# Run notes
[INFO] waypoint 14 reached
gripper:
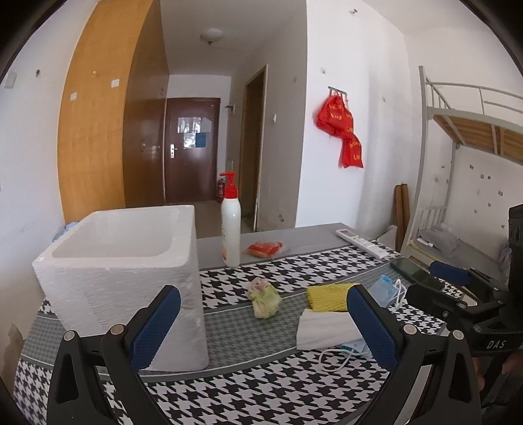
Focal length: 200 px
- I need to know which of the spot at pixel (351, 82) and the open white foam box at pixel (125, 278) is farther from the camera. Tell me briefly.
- Looks like the spot at pixel (351, 82).
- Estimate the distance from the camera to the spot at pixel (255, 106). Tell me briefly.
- Looks like 2.45m.
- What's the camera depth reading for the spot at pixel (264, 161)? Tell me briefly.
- 2.04m.
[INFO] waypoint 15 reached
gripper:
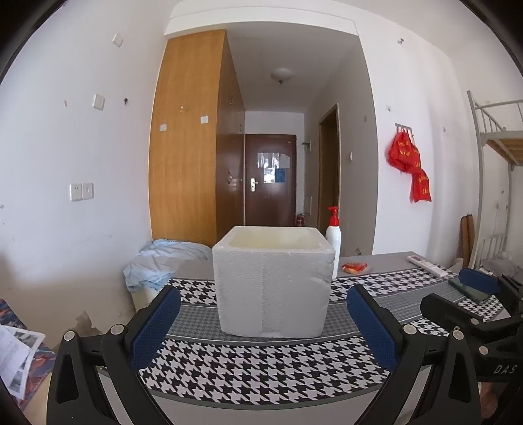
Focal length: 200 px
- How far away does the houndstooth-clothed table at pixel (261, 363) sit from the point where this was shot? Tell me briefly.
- Looks like 0.25m.
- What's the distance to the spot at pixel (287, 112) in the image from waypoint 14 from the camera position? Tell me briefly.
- Roughly 1.51m from the viewpoint.
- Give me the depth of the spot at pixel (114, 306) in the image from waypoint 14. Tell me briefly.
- It's 0.13m away.
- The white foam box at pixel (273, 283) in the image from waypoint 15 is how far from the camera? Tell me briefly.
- I'd say 0.28m.
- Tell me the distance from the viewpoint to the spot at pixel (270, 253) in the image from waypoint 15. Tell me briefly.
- Roughly 0.28m.
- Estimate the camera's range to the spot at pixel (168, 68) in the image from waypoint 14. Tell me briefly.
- Estimated at 2.36m.
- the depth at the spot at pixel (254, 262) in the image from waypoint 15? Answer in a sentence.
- The camera is 0.28m from the spot at pixel (254, 262) in the image from waypoint 15.
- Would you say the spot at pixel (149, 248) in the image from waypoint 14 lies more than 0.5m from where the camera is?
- No
